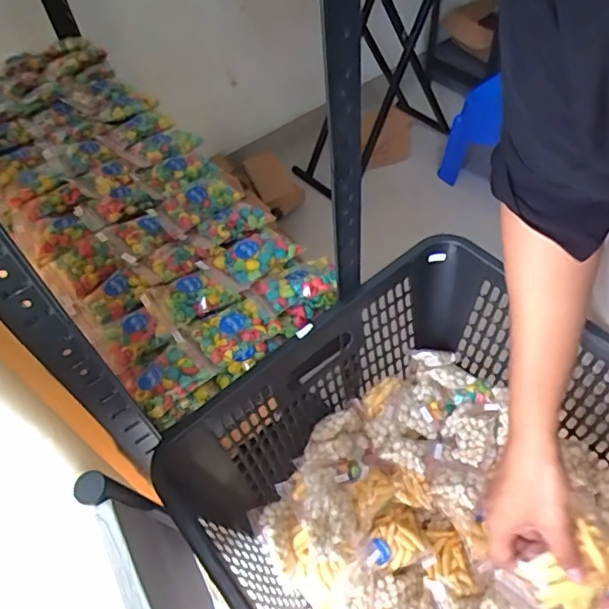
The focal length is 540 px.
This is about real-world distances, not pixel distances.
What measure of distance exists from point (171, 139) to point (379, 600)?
2.136ft

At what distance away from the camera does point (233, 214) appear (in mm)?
672

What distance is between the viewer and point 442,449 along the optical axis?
0.647 m

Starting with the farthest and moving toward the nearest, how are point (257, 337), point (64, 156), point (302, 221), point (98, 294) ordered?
point (302, 221), point (64, 156), point (98, 294), point (257, 337)

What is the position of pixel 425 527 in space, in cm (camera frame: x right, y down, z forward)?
(15.6, 28.7, 69.7)

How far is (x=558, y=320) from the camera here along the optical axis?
424 millimetres

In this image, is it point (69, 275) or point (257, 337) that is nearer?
point (257, 337)

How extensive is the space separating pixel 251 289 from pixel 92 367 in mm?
233

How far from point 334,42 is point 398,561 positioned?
1.885 feet

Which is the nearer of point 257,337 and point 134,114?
point 257,337

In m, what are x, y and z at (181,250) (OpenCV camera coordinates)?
(-0.145, -0.064, 0.637)

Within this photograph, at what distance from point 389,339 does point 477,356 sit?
0.116 m

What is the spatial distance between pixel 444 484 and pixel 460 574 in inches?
4.84

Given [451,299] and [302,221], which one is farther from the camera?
[302,221]

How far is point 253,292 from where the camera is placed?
0.618 metres

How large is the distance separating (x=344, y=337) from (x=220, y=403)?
0.156 m

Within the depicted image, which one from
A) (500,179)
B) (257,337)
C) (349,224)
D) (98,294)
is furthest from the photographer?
(98,294)

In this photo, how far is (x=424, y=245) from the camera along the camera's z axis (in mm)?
598

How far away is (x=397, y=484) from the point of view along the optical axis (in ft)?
2.064

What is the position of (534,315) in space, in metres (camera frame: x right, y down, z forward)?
(0.180, 0.009, 0.425)

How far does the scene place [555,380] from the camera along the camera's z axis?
42.7 centimetres

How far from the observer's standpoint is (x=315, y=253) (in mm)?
1534

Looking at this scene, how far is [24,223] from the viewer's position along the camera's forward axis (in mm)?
708
